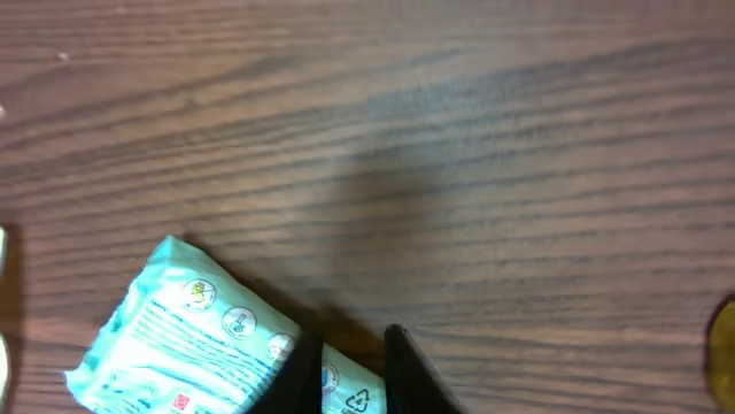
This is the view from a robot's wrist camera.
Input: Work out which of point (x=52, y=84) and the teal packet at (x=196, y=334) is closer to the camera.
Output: The teal packet at (x=196, y=334)
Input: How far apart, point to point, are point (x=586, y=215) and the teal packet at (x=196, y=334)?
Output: ~16.5 cm
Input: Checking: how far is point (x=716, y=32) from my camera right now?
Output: ~14.9 cm
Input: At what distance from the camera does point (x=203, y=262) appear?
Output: ~15.6 cm
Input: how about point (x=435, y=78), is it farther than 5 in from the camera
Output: Yes
